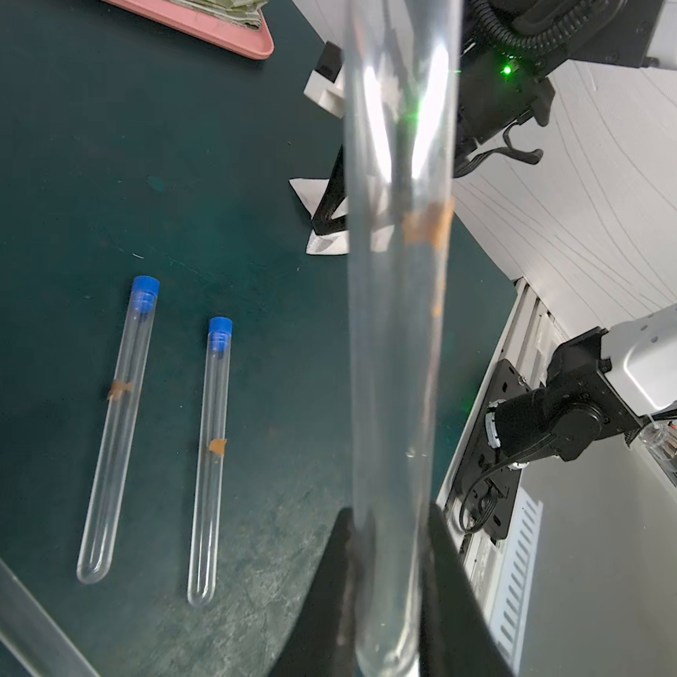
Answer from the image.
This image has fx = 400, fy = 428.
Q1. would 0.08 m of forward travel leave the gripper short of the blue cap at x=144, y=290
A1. Yes.

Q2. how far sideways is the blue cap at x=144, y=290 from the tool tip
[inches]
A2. left by 6.1

